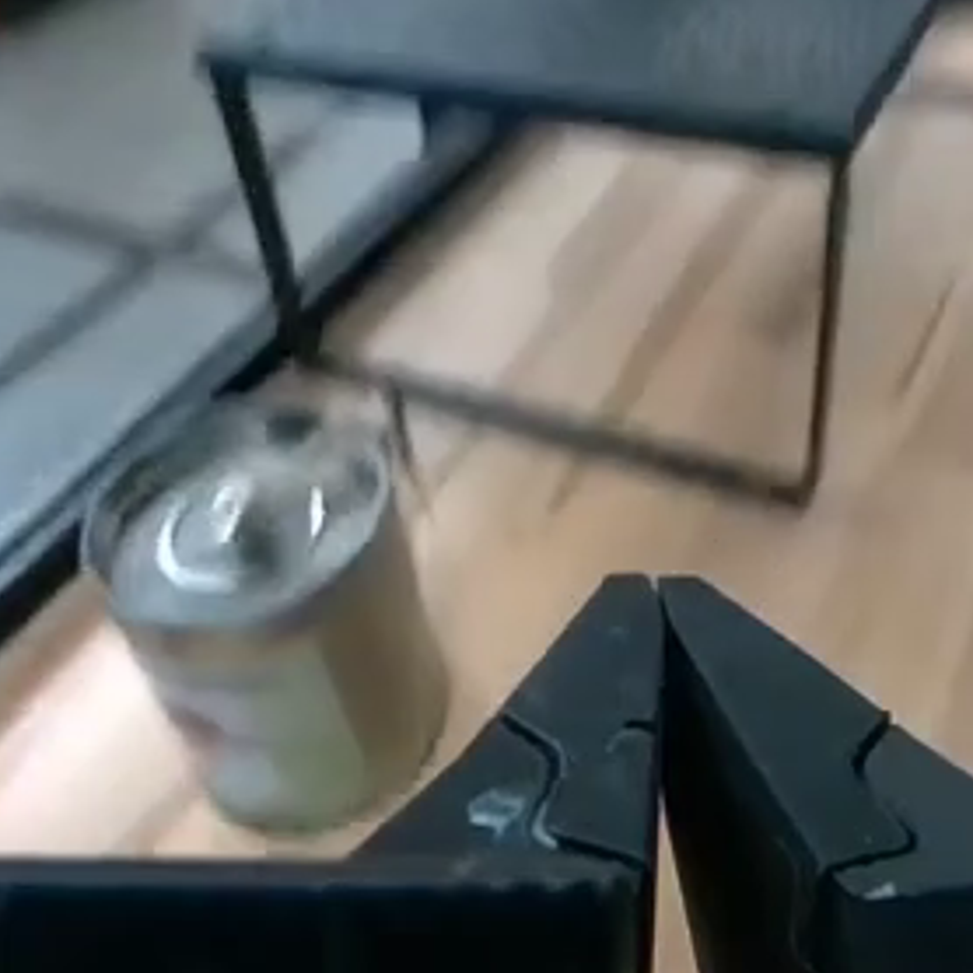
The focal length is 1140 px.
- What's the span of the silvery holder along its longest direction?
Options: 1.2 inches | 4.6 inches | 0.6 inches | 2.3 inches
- 4.6 inches
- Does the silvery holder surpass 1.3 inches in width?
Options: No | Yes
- Yes
